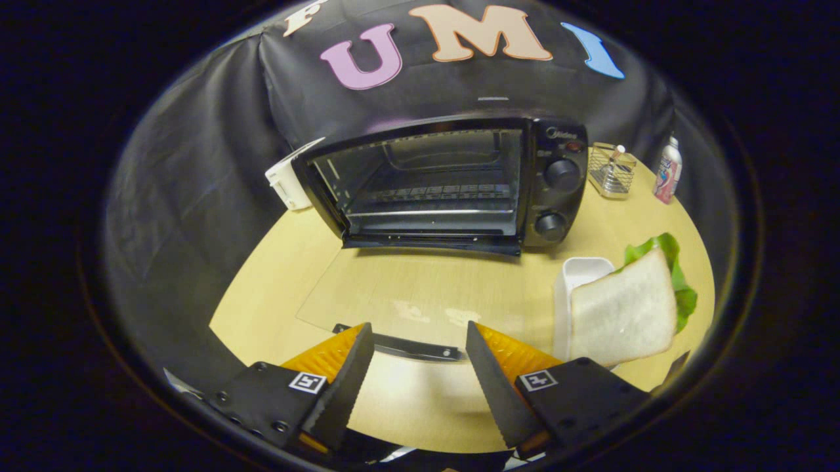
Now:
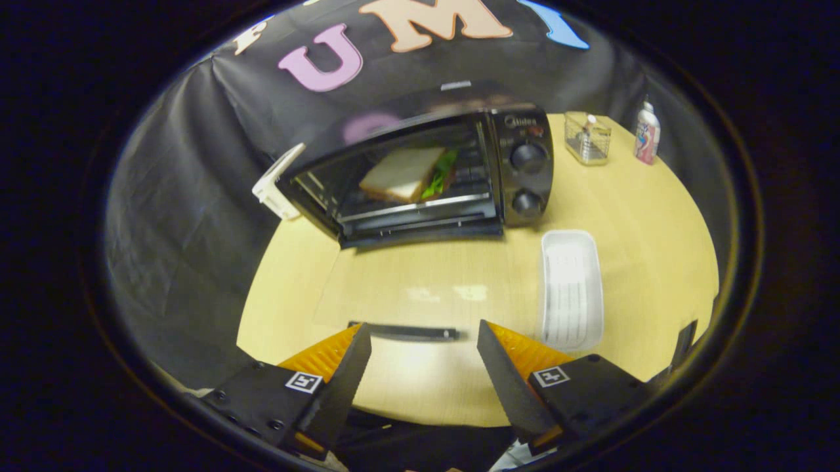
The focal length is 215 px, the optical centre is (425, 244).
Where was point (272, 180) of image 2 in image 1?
[287, 164]
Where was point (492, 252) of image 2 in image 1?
[504, 275]
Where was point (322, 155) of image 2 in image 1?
[346, 139]
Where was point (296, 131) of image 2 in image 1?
[322, 125]
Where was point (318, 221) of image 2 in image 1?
[326, 212]
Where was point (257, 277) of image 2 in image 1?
[248, 263]
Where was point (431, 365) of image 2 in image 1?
[417, 387]
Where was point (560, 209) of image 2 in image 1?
[577, 239]
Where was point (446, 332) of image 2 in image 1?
[447, 350]
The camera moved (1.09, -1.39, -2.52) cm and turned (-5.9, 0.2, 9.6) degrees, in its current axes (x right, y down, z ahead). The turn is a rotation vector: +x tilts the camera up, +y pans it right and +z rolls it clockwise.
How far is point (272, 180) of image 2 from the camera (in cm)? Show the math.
Same point in image 1: (287, 164)
Lens distortion: too large to triangulate
Depth by eye ≈ 38.3 cm
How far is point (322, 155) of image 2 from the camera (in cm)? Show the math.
Same point in image 1: (346, 139)
Lens distortion: too large to triangulate
Depth by eye ≈ 19.7 cm
